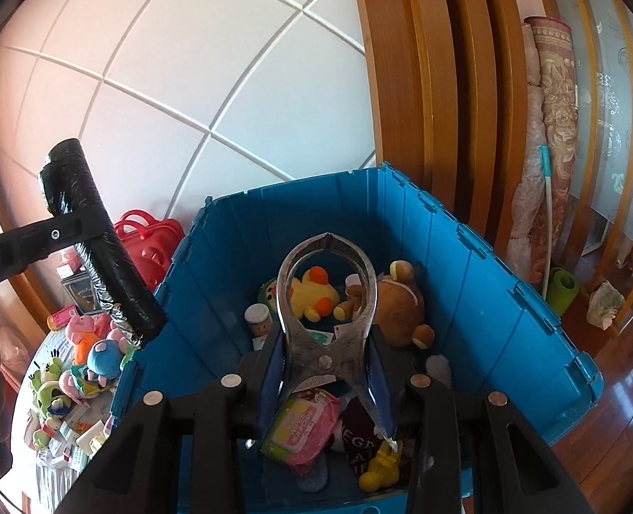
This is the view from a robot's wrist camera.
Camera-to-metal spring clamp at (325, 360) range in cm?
10.9 cm.
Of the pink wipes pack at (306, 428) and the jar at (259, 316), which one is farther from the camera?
The jar.
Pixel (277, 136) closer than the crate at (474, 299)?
No.
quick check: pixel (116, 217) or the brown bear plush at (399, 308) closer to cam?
The brown bear plush at (399, 308).
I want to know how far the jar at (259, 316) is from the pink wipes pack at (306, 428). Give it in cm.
24.1 cm.
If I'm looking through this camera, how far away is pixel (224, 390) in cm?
7.1 cm.
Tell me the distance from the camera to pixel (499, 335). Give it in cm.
22.8 cm.
